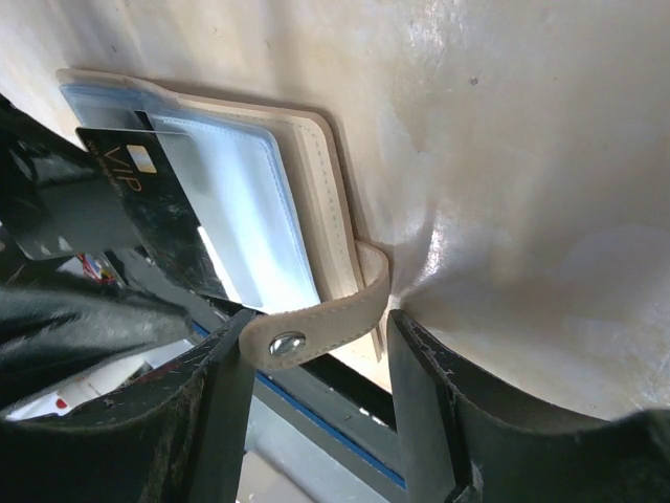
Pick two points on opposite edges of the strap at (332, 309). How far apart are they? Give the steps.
Real span ~ 4.6 cm
Endpoints: (254, 368), (388, 269)
Span in pixels = sqrt((388 - 254)**2 + (368 - 269)**2) = 167 px
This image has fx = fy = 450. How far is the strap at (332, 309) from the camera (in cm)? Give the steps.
Distance from the camera = focal length * real span / span in pixels = 450 * 4.6 / 167 = 12.4 cm
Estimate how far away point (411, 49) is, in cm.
8.4
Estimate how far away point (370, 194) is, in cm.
11.9
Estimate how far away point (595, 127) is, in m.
0.071
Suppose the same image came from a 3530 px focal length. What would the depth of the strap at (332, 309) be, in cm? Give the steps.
Distance from the camera = focal length * real span / span in pixels = 3530 * 4.6 / 167 = 97.2 cm
